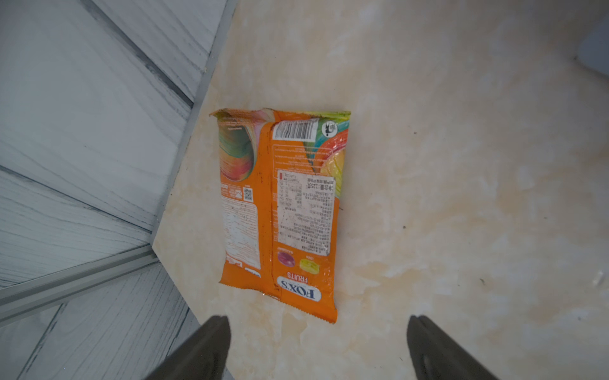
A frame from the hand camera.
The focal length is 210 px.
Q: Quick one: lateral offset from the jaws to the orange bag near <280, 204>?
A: Left 24 mm.
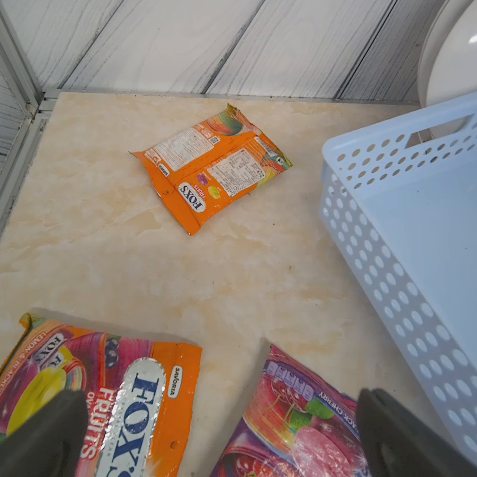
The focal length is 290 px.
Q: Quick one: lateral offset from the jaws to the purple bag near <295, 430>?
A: Right 64 mm.
